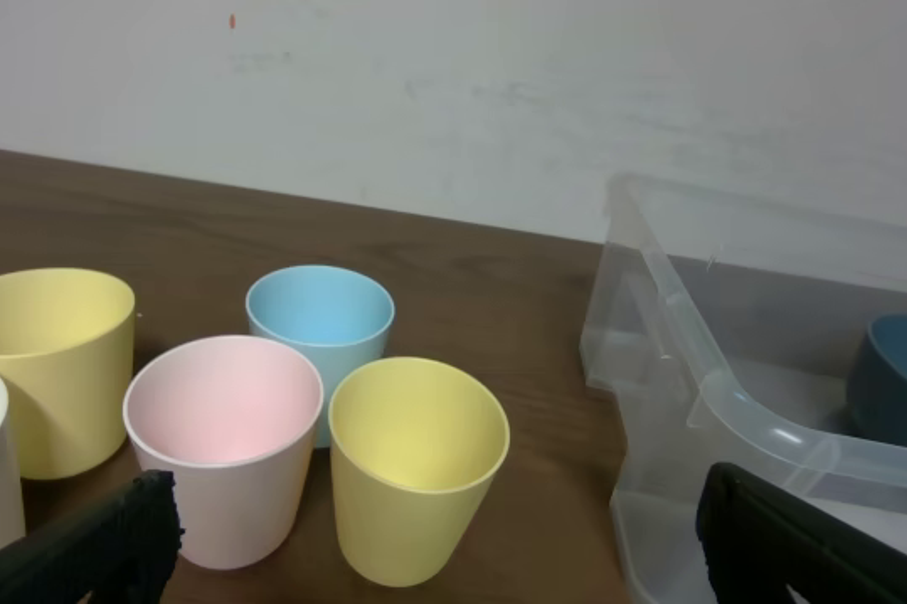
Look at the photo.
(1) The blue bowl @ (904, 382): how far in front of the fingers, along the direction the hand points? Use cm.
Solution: approx. 20.6 cm
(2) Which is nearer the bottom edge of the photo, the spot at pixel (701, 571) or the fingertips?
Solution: the spot at pixel (701, 571)
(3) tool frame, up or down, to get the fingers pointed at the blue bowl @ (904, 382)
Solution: down
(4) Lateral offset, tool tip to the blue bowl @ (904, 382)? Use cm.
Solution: right: 29.3 cm
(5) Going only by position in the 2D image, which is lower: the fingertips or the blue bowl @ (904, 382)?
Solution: the fingertips
